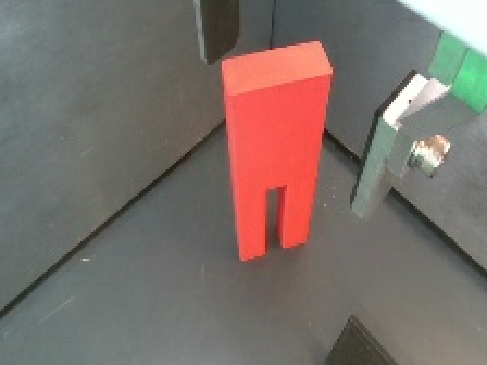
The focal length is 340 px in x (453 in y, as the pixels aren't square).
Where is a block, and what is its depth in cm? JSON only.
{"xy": [277, 101], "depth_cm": 20.3}
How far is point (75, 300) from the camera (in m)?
0.293
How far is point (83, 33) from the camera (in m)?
0.305
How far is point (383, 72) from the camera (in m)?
0.343
